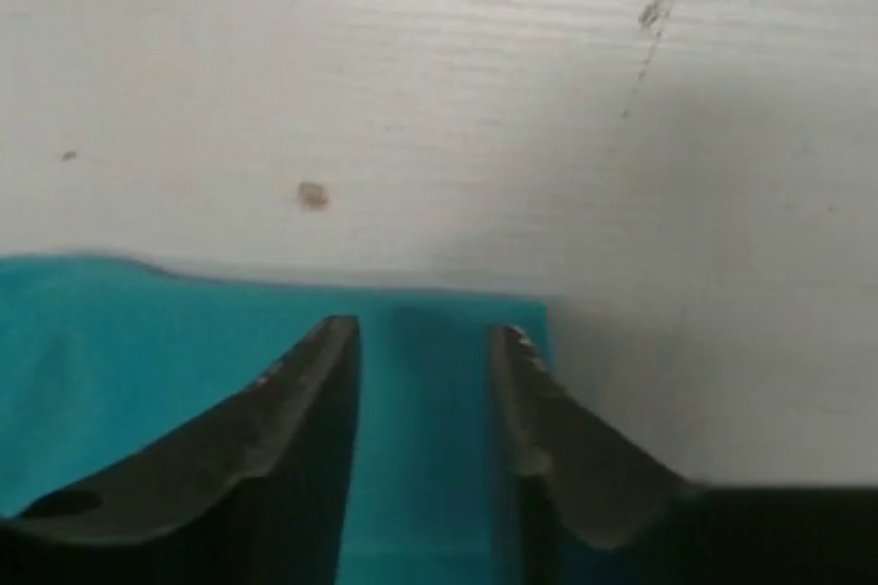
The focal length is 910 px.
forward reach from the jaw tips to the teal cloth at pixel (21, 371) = 2.1 cm
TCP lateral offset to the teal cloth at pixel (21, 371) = 8.9 cm left
